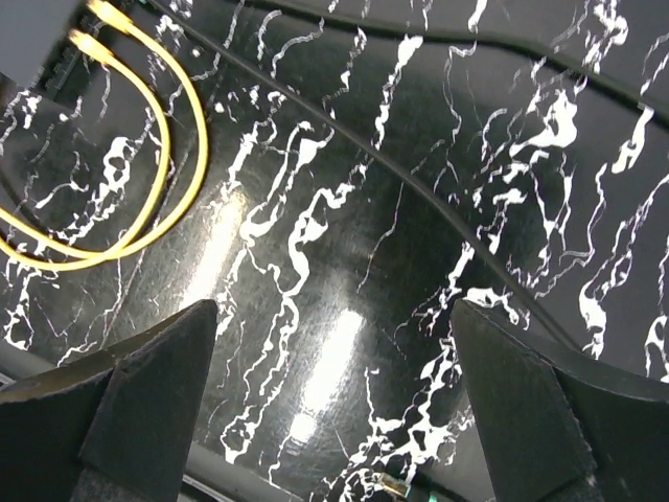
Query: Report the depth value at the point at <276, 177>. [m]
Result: 0.323 metres
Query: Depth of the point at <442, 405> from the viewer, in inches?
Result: 12.3 inches
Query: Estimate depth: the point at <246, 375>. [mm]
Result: 329 millimetres
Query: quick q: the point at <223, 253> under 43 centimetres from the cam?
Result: yes
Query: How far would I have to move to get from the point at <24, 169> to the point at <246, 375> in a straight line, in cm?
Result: 25.9 centimetres
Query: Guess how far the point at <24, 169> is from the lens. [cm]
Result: 34.6 centimetres
